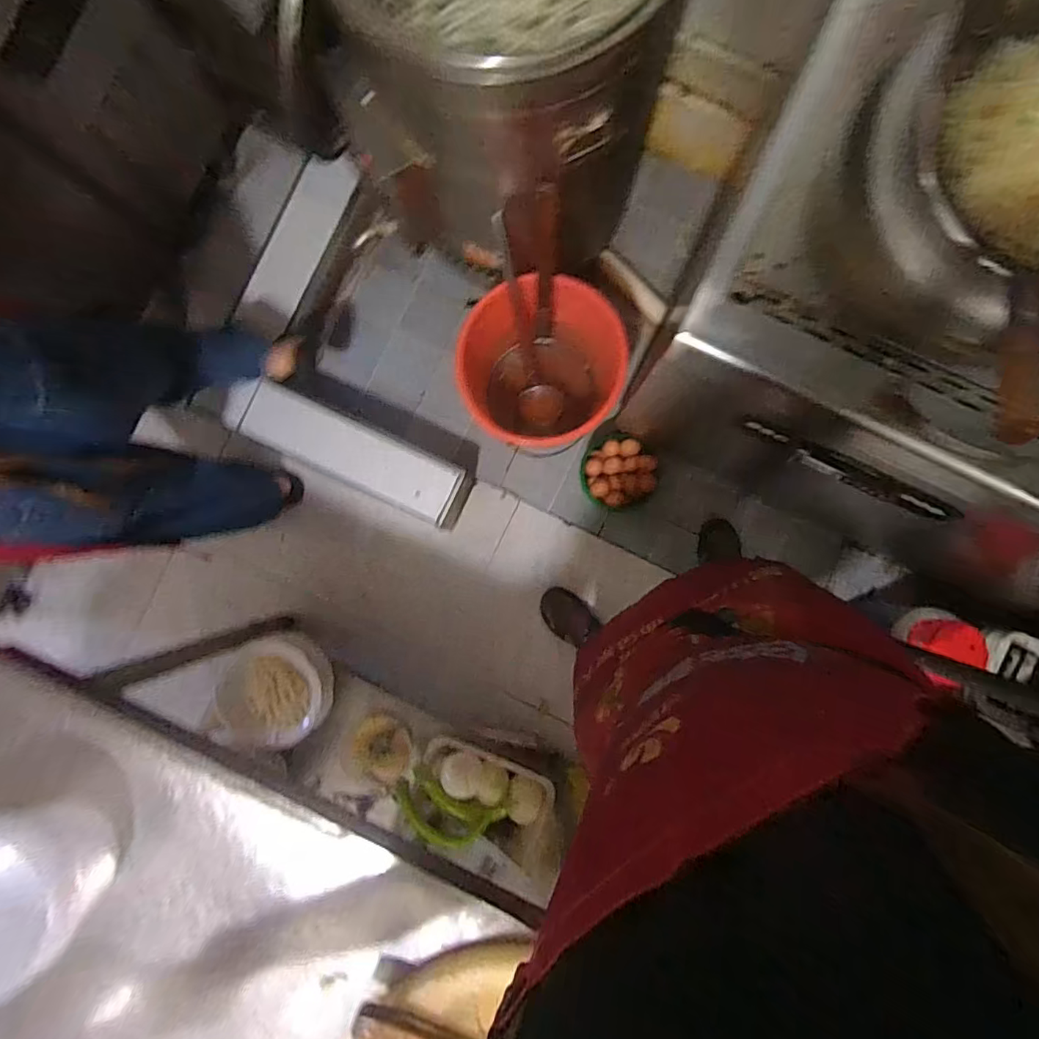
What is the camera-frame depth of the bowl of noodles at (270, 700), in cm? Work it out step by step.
Edge pixels: (213, 692), (334, 692)
Real size parallel to the image plane ~ 25.3 cm
Apparent size = 334 - 213 = 121 px
Focal length ~ 520 px
Depth = focal length * real size / apparent size = 520 * 25.3 / 121 = 108.7 cm
